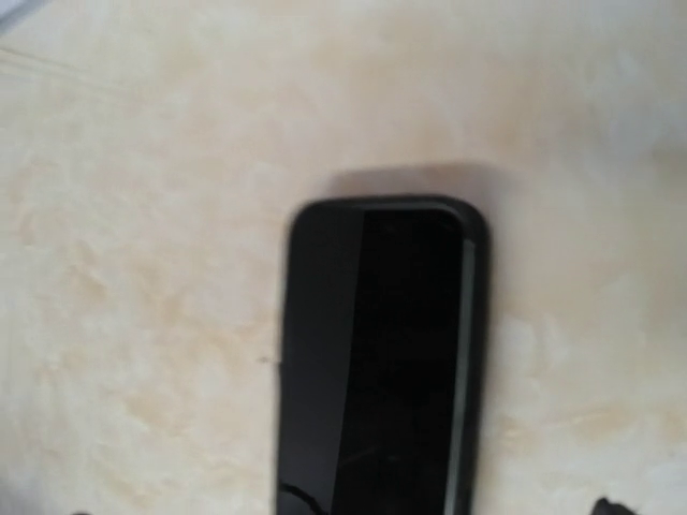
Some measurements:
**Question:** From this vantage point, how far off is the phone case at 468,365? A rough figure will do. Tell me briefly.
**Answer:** Along the camera's viewing axis, the phone case at 468,365 is 154 mm out.

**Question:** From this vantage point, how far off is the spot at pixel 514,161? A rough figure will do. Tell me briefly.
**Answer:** Along the camera's viewing axis, the spot at pixel 514,161 is 158 mm out.

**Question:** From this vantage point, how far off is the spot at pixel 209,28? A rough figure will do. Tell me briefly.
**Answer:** Along the camera's viewing axis, the spot at pixel 209,28 is 252 mm out.

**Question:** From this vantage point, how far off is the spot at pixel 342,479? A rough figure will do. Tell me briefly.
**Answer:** Along the camera's viewing axis, the spot at pixel 342,479 is 182 mm out.

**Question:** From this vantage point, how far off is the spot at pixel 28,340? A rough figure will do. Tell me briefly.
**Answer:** Along the camera's viewing axis, the spot at pixel 28,340 is 374 mm out.

